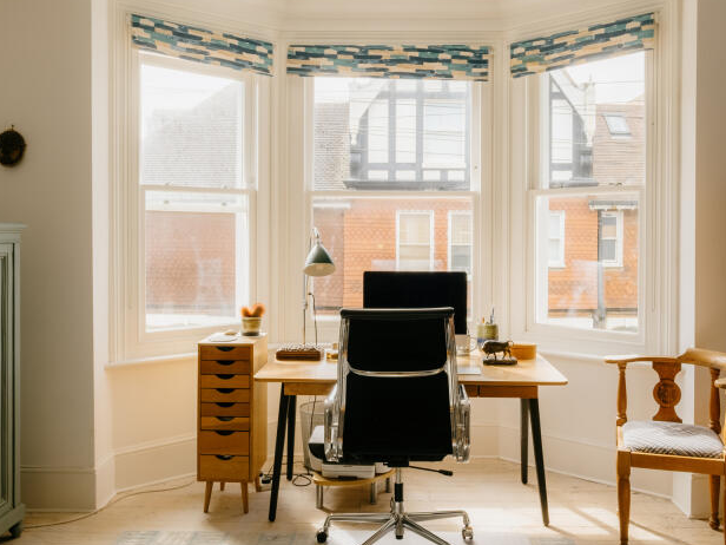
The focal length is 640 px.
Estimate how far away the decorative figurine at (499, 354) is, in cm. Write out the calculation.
Opposite edges: (482, 359), (517, 359)
Actual span ~ 18.7 cm
Span in pixels = 517 - 482 = 35 px
Depth = focal length * actual span / span in pixels = 640 * 18.7 / 35 = 341.9 cm
